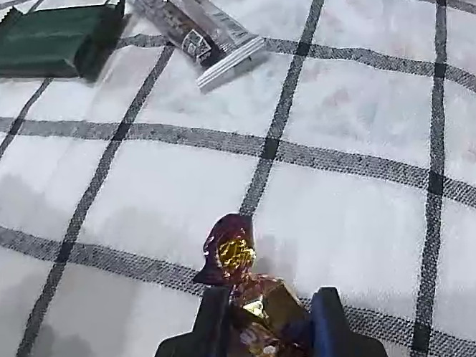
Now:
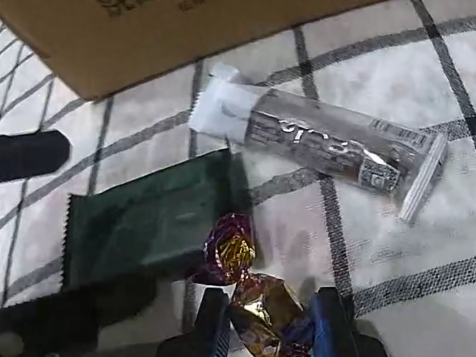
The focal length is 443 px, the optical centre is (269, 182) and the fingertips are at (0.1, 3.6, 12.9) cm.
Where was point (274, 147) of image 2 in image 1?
[148, 12]
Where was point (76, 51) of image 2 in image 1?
out of view
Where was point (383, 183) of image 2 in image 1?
[193, 52]
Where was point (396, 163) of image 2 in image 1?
[211, 42]
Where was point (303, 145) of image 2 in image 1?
[161, 13]
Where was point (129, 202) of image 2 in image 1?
[40, 20]
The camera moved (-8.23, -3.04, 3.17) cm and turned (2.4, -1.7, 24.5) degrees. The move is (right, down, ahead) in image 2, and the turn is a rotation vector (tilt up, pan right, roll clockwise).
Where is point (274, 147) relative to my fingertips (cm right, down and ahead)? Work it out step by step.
Match in image 1: (148, 12)
Lens distortion: too large to triangulate
Depth ≈ 17.2 cm
Right of the camera = (x − centre x) × depth / focal length = (274 − 269) × 17.2 / 443 = 0.2 cm
Down from the camera = (y − centre y) × depth / focal length = (147 − 182) × 17.2 / 443 = -1.4 cm
From the fingertips = (right, down, depth) − fingertips = (0.2, -1.4, 17.2) − (0.1, 3.6, 12.9) = (0.1, -5.0, 4.3) cm
Would the fingertips close on that exact spot? no
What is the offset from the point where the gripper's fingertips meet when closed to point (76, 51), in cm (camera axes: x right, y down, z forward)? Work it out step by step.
Match in image 1: out of view, so can't triangulate
Depth ≈ 20.2 cm
Right of the camera ≈ -9.8 cm
Down from the camera ≈ -6.6 cm
From the fingertips = (right, down, depth) − fingertips = (-9.8, -6.6, 20.2) − (0.1, 3.6, 12.9) = (-9.9, -10.2, 7.3) cm
Would the fingertips close on that exact spot? no
